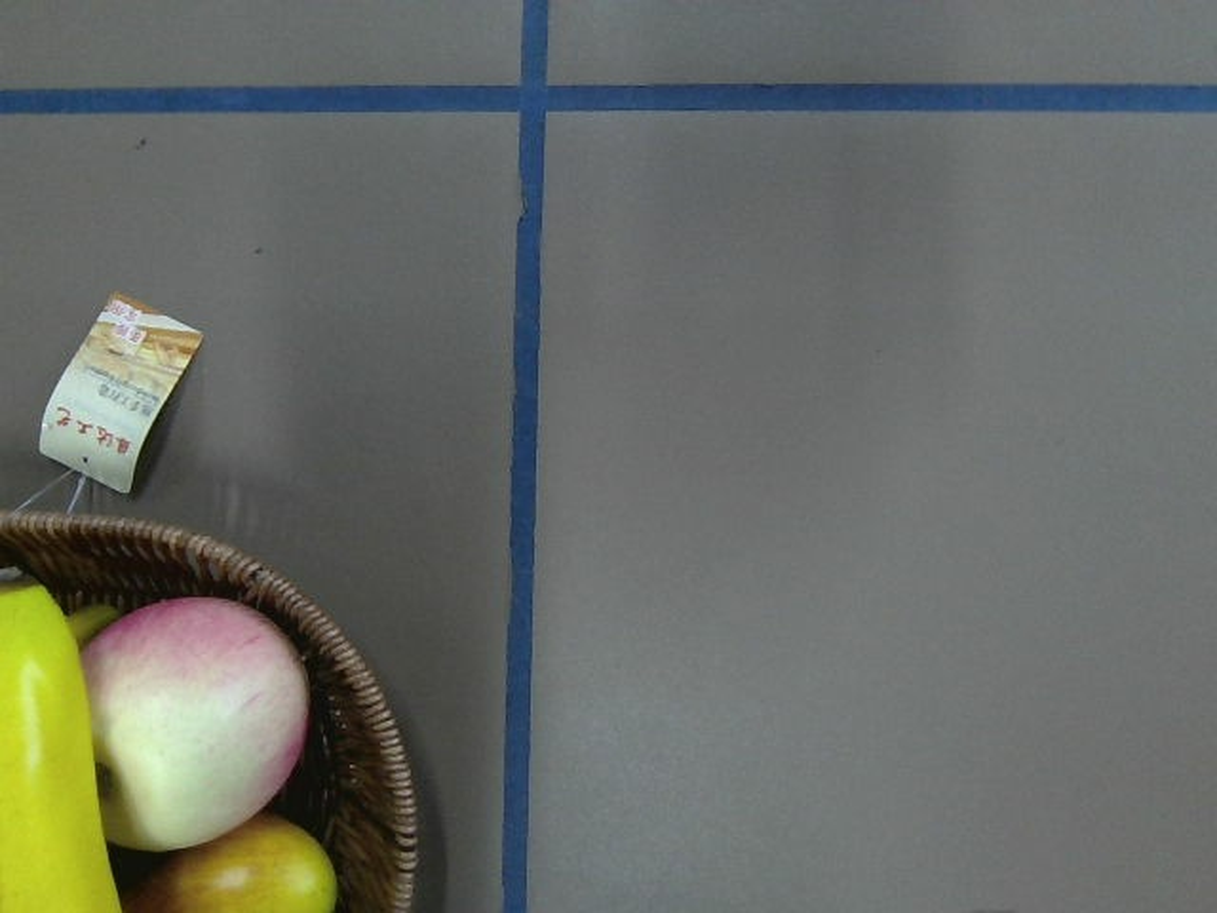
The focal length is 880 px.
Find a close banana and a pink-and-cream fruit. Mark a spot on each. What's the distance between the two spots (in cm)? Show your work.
Close banana: pixel (52, 841), depth ~ 24.7 cm
Pink-and-cream fruit: pixel (196, 683), depth ~ 28.3 cm
Offset across the image ~ 4.3 cm
Depth offset = 28.3 - 24.7 = 3.6 cm
Total distance = sqrt(offset across the image**2 + depth offset**2) = sqrt(4.3**2 + 3.6**2) = 5.6 cm
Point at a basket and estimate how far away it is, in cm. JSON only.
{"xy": [348, 794], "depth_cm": 34.5}
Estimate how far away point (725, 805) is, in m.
0.351
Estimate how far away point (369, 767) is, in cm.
33.1
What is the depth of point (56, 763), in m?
0.253
